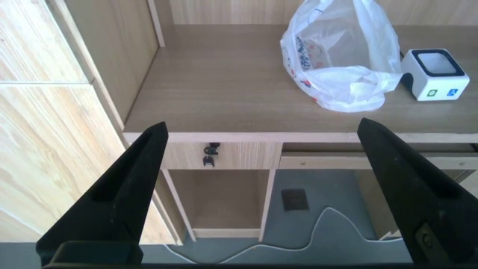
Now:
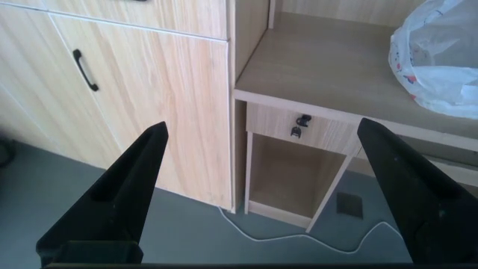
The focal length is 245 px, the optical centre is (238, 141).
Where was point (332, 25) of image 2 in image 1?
[229, 32]
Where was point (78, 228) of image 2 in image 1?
on the gripper
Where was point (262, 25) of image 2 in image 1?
[150, 46]
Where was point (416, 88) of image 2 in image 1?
[314, 91]
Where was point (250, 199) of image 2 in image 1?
[193, 227]
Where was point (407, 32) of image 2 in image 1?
[292, 36]
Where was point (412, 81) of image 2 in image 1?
[309, 85]
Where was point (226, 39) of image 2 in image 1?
[88, 82]
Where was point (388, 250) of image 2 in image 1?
[336, 235]
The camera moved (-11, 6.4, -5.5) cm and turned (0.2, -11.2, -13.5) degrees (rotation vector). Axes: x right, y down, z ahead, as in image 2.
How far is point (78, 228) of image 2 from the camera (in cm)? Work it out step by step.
Match in image 1: it moves with the camera, so can't triangulate
Estimated depth ≈ 7.1 cm
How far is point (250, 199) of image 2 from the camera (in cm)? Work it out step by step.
Match in image 1: (193, 227)
Lens distortion: small
Without the rotation = (193, 227) rotated by (-0.2, 11.2, 13.5) degrees = (223, 219)
Disparity in x = 223 − 250 = -27 px
Pixels from centre = 223 − 238 = -15 px
Depth = (focal length × move right − pixels from centre × move ahead) / disparity = (245 × (-11) − (-15) × (-5.5)) / (-27) = (-2695 − 82.5) / (-27) = -2777.5 / (-27) = 102.9 cm
